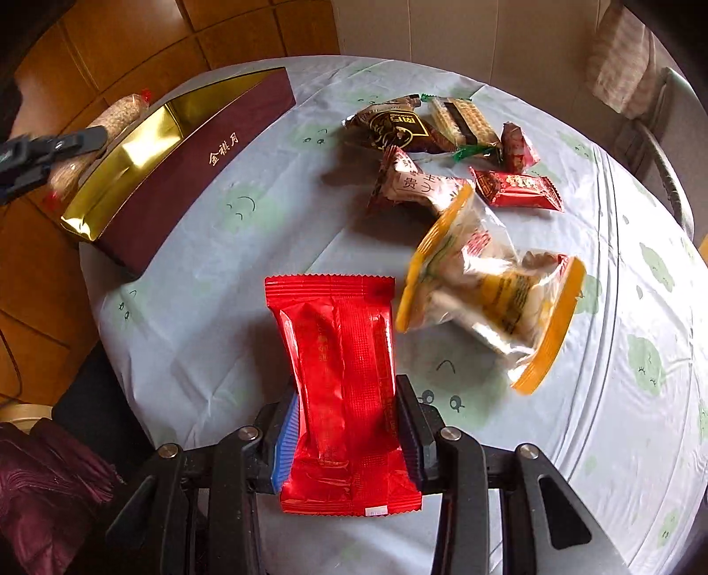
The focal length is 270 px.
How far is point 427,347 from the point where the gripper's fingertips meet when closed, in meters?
0.042

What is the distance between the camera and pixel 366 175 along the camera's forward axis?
0.599 feet

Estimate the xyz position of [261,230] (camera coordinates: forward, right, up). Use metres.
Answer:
(0.173, -0.059, 0.053)

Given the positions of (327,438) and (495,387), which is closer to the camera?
(327,438)

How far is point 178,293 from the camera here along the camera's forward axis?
16.2 cm

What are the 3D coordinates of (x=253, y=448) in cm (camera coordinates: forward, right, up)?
(7.0, -2.8, -4.1)

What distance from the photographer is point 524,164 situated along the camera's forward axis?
16.0cm

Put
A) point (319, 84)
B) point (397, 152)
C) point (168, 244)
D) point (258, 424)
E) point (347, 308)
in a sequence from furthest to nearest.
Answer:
1. point (319, 84)
2. point (168, 244)
3. point (397, 152)
4. point (347, 308)
5. point (258, 424)

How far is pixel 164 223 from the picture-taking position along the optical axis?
17.6 centimetres

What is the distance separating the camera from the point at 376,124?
17.1cm

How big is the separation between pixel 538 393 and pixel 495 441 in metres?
0.035

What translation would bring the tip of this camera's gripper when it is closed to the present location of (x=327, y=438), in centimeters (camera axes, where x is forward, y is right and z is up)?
(-3.2, -0.9, -1.4)

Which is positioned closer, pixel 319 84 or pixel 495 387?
pixel 495 387

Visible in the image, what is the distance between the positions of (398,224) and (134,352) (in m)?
0.203

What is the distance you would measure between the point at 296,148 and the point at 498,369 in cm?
22.8

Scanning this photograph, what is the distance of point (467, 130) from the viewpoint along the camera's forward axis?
17.0 centimetres

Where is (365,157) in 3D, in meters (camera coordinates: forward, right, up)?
(0.192, 0.014, 0.120)

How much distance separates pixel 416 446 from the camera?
7.2 cm

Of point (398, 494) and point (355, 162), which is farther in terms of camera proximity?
point (355, 162)

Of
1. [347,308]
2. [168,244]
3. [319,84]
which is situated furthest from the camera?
[319,84]

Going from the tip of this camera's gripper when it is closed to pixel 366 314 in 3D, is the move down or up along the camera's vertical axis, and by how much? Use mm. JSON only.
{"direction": "up", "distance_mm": 34}

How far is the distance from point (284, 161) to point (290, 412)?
0.200 m

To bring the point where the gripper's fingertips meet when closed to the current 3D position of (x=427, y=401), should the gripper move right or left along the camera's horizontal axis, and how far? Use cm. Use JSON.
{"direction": "right", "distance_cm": 3.6}

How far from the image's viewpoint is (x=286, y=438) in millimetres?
80

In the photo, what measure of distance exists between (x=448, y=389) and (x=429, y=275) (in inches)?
2.19

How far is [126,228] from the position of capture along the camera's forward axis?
0.143 metres

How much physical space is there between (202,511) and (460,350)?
0.170m
